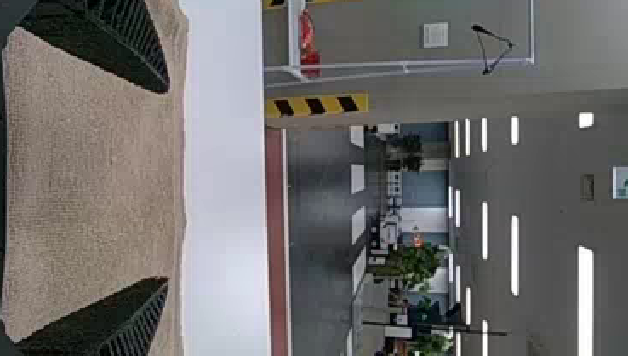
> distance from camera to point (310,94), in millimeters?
2132 millimeters
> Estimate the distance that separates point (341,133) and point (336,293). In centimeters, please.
248.9 centimeters
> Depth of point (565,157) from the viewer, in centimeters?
407.7 centimeters
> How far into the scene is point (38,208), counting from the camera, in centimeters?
21.6 centimeters
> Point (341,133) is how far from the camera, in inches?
235.7 inches
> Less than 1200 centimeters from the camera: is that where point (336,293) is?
yes
